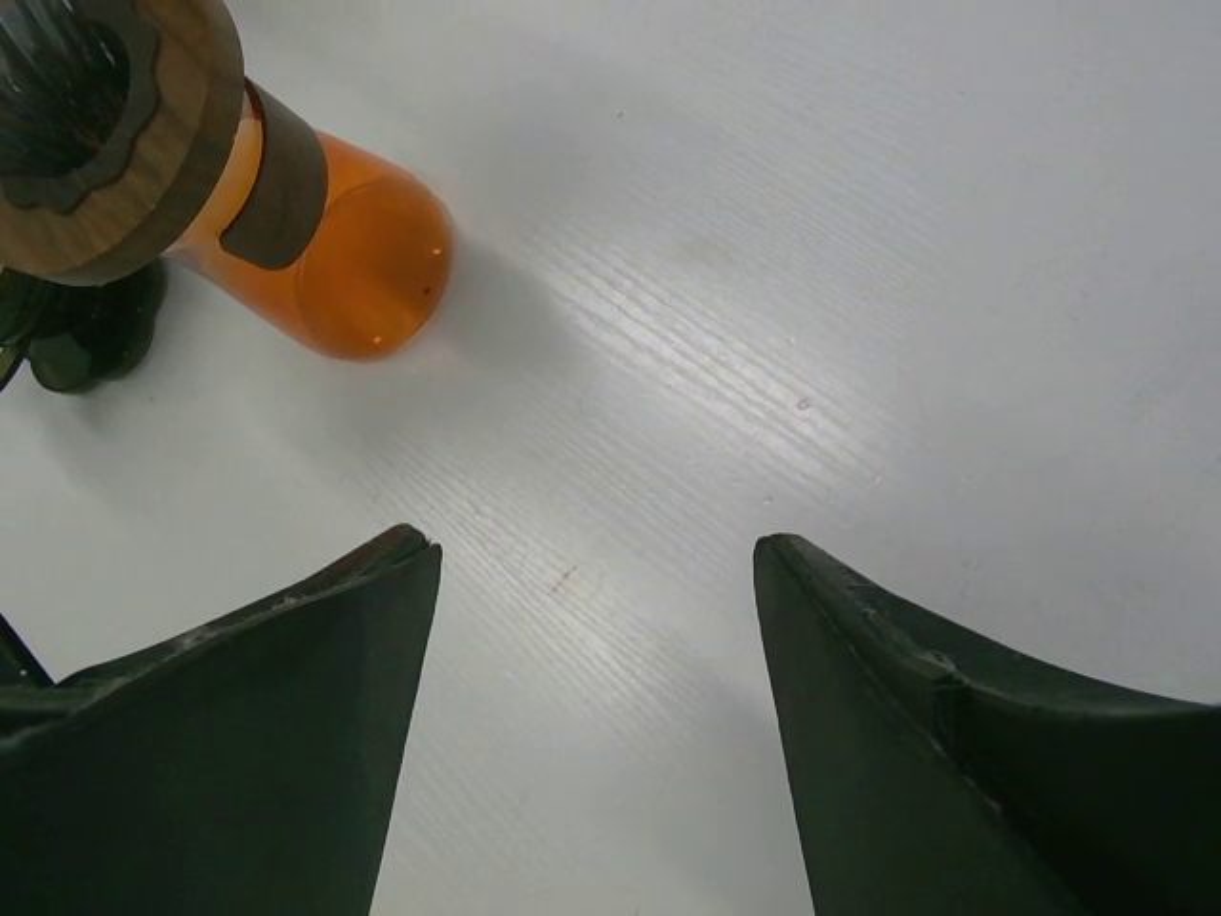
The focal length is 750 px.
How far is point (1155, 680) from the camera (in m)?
0.231
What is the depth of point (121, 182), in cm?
19.9
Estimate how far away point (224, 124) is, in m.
0.199
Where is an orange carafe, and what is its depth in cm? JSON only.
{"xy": [363, 287], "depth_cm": 29.0}
